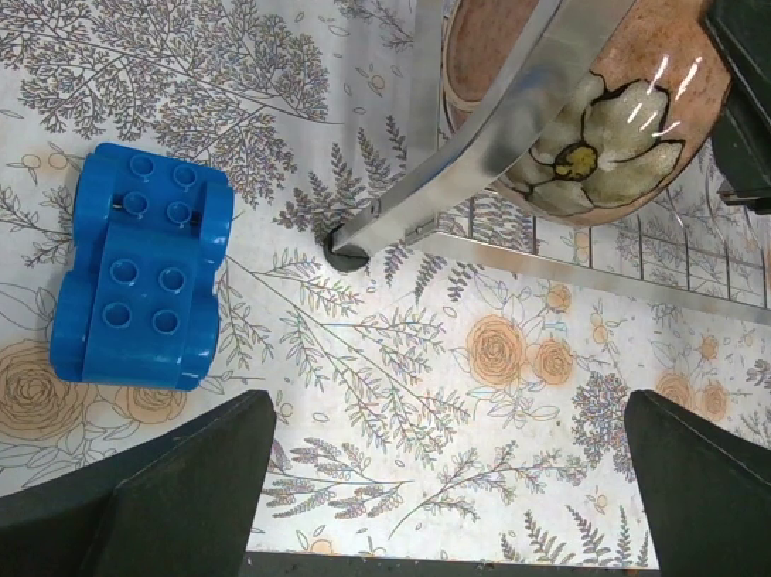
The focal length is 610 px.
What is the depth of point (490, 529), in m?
0.33
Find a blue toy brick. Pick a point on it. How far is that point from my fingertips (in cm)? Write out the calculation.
Where the fingertips would meet: pixel (452, 397), depth: about 14.9 cm
Blue toy brick: pixel (142, 265), depth: about 22.4 cm
Ahead = object depth - fingertip depth = 22.4 - 14.9 = 7.5 cm
Right of the fingertips: about -11.6 cm
Down from the fingertips: about -3.9 cm
Total distance = sqrt(ahead^2 + right^2 + down^2) = sqrt(7.5^2 + (-11.6)^2 + (-3.9)^2) = 14.4 cm
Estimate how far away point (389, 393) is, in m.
0.31
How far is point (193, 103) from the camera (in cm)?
27.6
